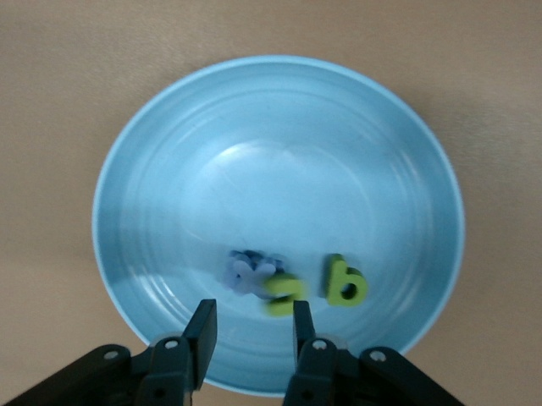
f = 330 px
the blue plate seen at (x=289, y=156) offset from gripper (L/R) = 1.9 cm to the right
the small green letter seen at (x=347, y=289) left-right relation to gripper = right
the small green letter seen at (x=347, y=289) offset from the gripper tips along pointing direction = 4.0 cm
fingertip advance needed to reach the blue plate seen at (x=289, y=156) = 2.6 cm
